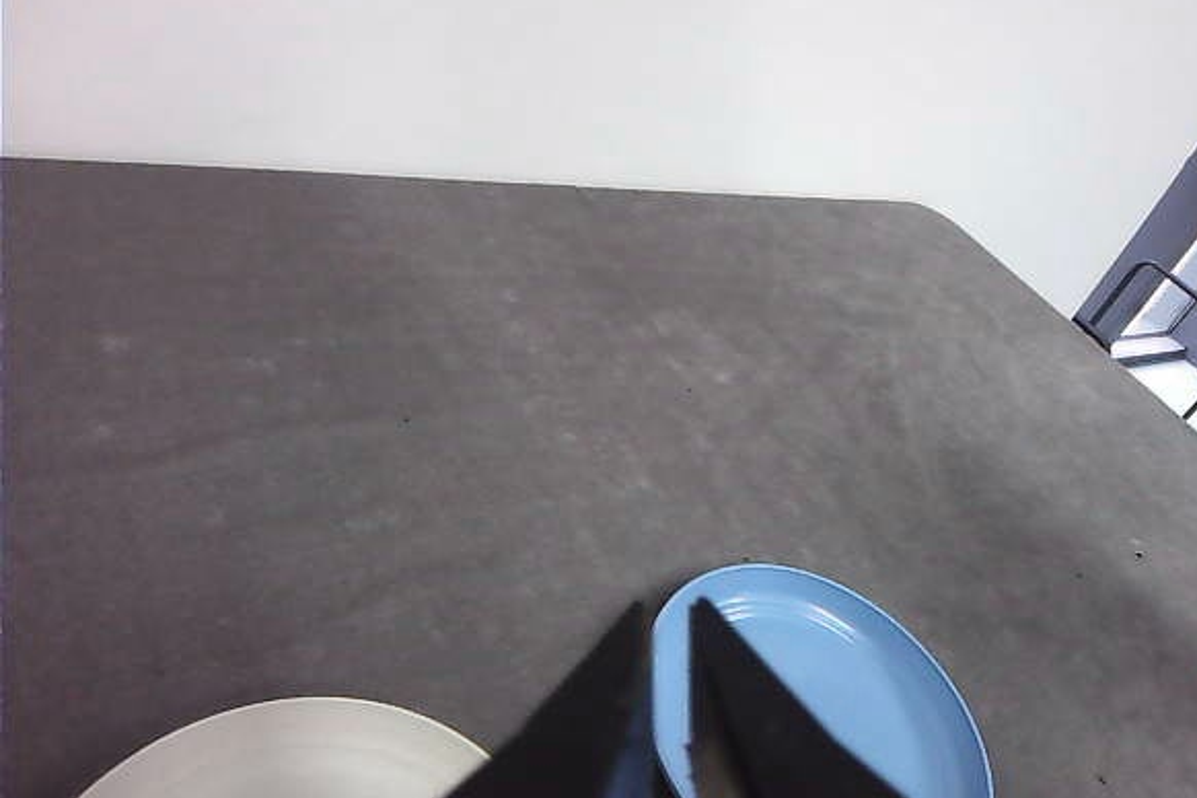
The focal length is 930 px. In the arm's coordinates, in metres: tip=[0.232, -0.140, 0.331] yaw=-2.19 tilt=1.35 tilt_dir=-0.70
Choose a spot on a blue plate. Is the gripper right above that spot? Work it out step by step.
Blue plate: pixel (844, 700)
Spot straight below the gripper: below the picture
Error right in the picture ≈ 0.201 m
Error up in the picture ≈ 0.265 m
Picture right, in the arm's axes = (cos(yaw), sin(yaw)) = (cos(-2.19), sin(-2.19)) = (-0.580, -0.814)
Picture up, in the arm's axes = (-sin(yaw), cos(yaw)) = (0.814, -0.580)
Move = error right × picture right + error up × picture up = 0.201 × (-0.580, -0.814) + 0.265 × (0.814, -0.580) = (0.099, -0.317) m
Target = tip + move = (0.232, -0.140) + (0.099, -0.317) = (0.331, -0.457) m
Length of the move = √(0.099² + (-0.317)²) = 0.332 m
Lined up (within 0.02 m)? 0.332 ≥ 0.02, so no
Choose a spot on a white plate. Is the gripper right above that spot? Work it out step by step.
White plate: pixel (249, 796)
Spot straight below the gripper: below the picture
Error right in the picture ≈ -0.085 m
Error up in the picture ≈ 0.143 m
Picture right, in the arm's axes = (cos(yaw), sin(yaw)) = (cos(-2.19), sin(-2.19)) = (-0.580, -0.814)
Picture up, in the arm's axes = (-sin(yaw), cos(yaw)) = (0.814, -0.580)
Move = error right × picture right + error up × picture up = -0.085 × (-0.580, -0.814) + 0.143 × (0.814, -0.580) = (0.166, -0.014) m
Target = tip + move = (0.232, -0.140) + (0.166, -0.014) = (0.398, -0.154) m
Length of the move = √(0.166² + (-0.014)²) = 0.167 m
Lined up (within 0.02 m)? 0.167 ≥ 0.02, so no
